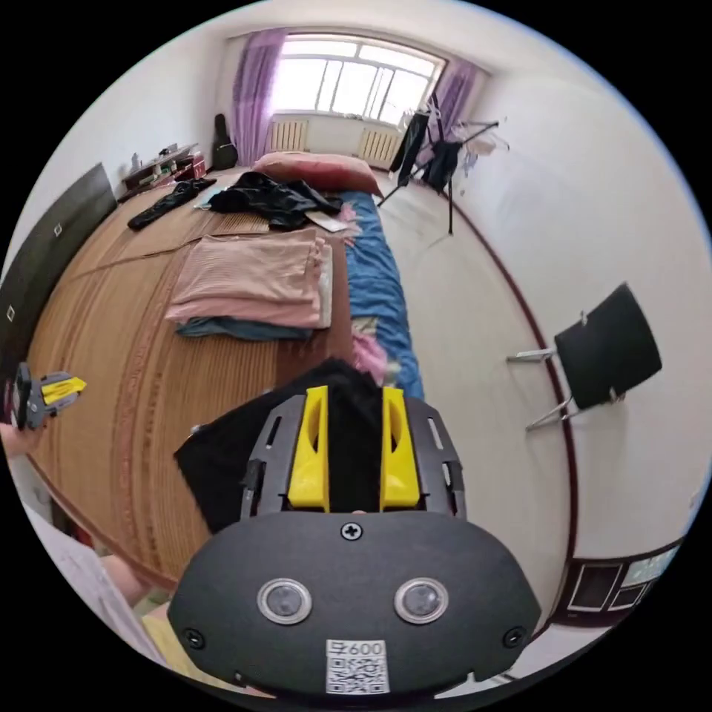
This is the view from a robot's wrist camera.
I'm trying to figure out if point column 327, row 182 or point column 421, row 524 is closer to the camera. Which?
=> point column 421, row 524
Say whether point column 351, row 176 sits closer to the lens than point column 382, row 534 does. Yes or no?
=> no
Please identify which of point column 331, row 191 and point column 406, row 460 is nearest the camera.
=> point column 406, row 460
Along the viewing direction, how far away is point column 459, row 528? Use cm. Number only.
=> 4.2
